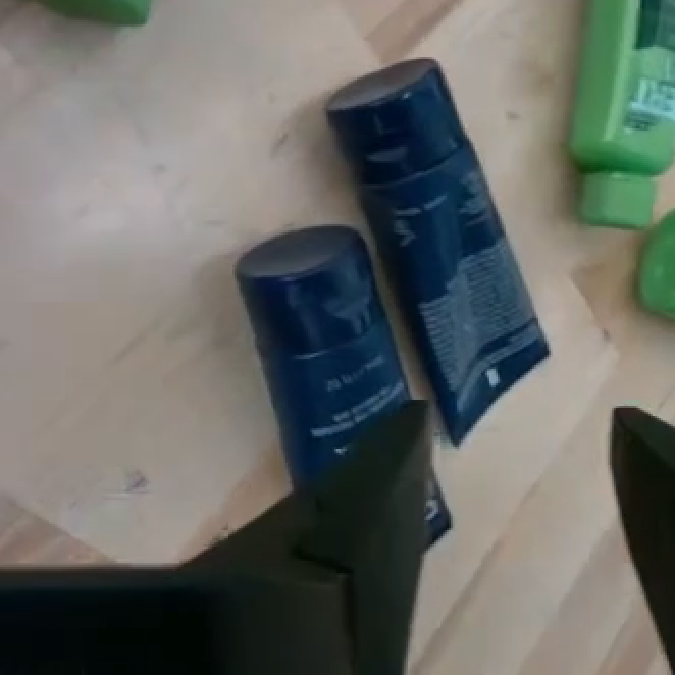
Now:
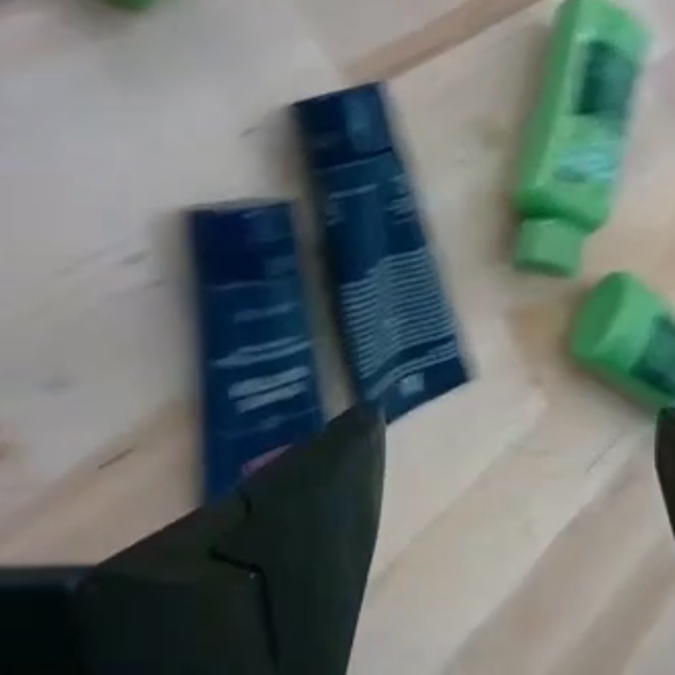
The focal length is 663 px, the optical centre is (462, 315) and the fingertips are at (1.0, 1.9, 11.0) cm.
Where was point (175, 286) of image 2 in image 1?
[240, 346]
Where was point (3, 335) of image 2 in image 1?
[70, 446]
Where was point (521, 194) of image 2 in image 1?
[582, 148]
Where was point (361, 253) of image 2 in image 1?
[439, 269]
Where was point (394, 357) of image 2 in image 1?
[476, 355]
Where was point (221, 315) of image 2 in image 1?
[309, 384]
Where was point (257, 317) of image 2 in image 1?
[351, 379]
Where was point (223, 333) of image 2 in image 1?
[314, 402]
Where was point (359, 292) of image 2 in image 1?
[440, 309]
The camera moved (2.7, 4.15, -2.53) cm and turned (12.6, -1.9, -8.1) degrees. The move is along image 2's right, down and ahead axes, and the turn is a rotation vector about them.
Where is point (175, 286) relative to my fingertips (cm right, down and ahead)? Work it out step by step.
Match in image 1: (240, 346)
Lens distortion: small
Corrected for the turn = (240, 346) rotated by (-12.6, 1.9, 8.1) degrees = (245, 463)
Disparity in y = 463 - 286 = 177 px
Pixels from centre = 463 - 315 = 148 px
Depth = (focal length * move down - pixels from centre * move ahead) / disparity = (663 * 4.15 - 148 * (-2.53)) / 177 = (2751.45 - (-374.44)) / 177 = 3125.89 / 177 = 17.7 cm
Right of the camera = (x - centre x) * depth / focal length = (175 - 462) * 17.7 / 663 = -7.7 cm
Down from the camera = (y - centre y) * depth / focal length = (286 - 315) * 17.7 / 663 = -0.8 cm
Offset = (right, down, depth) - fingertips = (-7.7, -0.8, 17.7) - (1.0, 1.9, 11.0) = (-8.7, -2.7, 6.7) cm
Is that point where the fingertips would close? no
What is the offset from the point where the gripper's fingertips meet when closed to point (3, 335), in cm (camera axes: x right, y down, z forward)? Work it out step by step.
Match in image 1: (70, 446)
Lens distortion: small
Corrected for the turn = (70, 446) rotated by (-12.6, 1.9, 8.1) degrees = (51, 543)
Disparity in y = 543 - 335 = 208 px
Pixels from centre = 543 - 315 = 228 px
Depth = (focal length * move down - pixels from centre * move ahead) / disparity = (663 * 4.15 - 228 * (-2.53)) / 208 = (2751.45 - (-576.84)) / 208 = 3328.29 / 208 = 16.0 cm
Right of the camera = (x - centre x) * depth / focal length = (3 - 462) * 16.0 / 663 = -11.1 cm
Down from the camera = (y - centre y) * depth / focal length = (335 - 315) * 16.0 / 663 = 0.5 cm
Offset = (right, down, depth) - fingertips = (-11.1, 0.5, 16.0) - (1.0, 1.9, 11.0) = (-12.1, -1.4, 5.0) cm
Is that point where the fingertips would close? no
